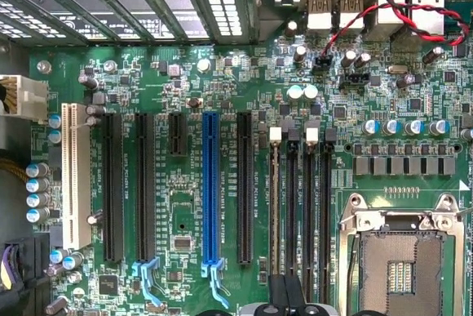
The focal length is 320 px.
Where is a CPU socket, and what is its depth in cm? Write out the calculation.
Location: (404, 271)
Endpoints: (339, 265), (463, 268)
Apparent size = √((463 − 339)² + (268 − 265)²) = 124 px
Real size ≈ 7.7 cm
Depth = focal length × real size ÷ apparent size = 320 × 7.7 ÷ 124 = 19.9 cm
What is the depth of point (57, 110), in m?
0.200
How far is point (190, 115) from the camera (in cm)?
19.9
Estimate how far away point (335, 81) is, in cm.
19.7
